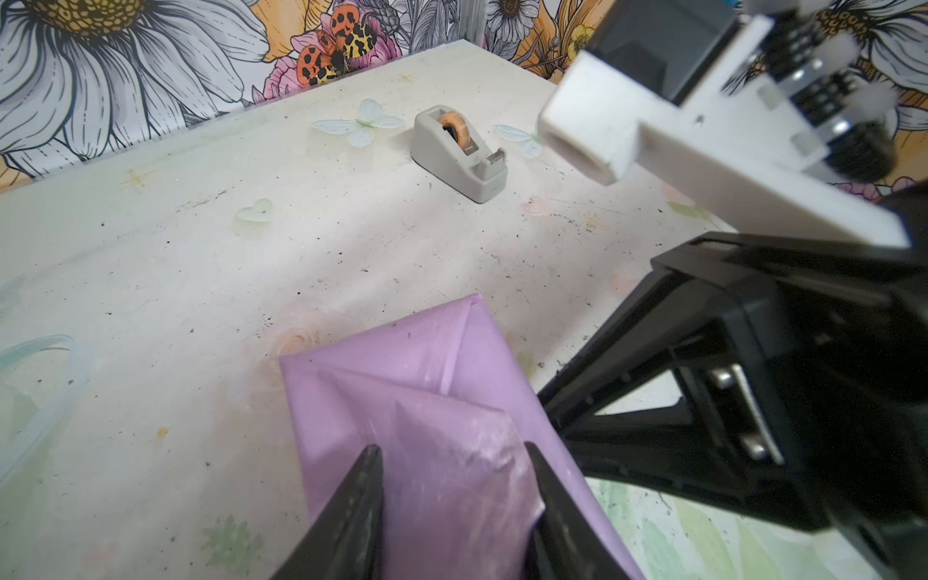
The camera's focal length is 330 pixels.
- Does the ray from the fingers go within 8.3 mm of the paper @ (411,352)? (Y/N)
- N
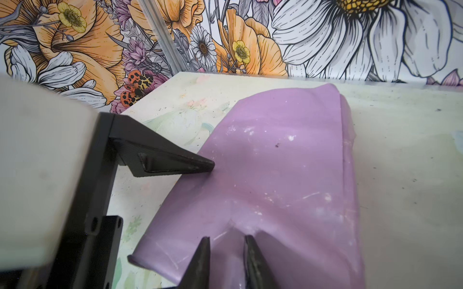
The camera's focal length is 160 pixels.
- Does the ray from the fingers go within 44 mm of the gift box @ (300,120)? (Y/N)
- N
